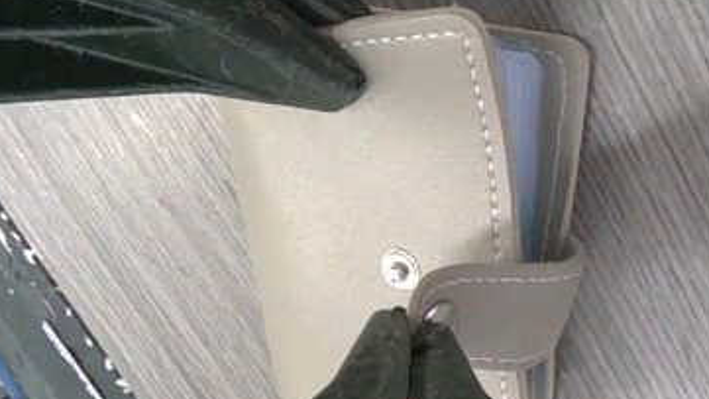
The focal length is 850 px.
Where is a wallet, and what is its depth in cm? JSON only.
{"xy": [405, 193], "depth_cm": 16.0}
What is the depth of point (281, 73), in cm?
14.0
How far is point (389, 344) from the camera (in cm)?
12.8
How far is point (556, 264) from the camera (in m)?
0.16
